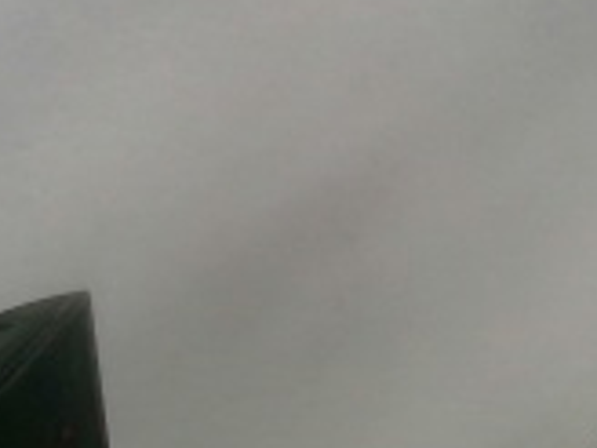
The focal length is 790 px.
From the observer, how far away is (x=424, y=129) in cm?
21.5

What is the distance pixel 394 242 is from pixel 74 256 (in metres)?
0.085

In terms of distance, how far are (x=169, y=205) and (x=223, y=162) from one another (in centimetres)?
1.8

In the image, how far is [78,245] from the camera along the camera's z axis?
0.210m

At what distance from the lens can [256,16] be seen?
0.208m

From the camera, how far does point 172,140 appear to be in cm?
20.9

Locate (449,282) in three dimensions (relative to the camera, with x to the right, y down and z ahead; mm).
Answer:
(43, 17, 220)

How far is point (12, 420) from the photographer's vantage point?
7.8cm

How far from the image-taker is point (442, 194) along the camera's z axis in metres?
0.217

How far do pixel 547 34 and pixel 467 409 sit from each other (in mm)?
108

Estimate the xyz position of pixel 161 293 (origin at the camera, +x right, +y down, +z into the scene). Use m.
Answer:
(-0.036, 0.019, 0.213)

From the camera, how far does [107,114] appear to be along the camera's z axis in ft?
0.679

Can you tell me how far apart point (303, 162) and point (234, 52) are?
0.108 ft

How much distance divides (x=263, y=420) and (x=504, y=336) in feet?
0.238

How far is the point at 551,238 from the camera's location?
0.726 ft

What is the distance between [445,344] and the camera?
22.1 centimetres

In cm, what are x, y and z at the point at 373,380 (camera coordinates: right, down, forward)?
(2.1, 4.4, 22.0)
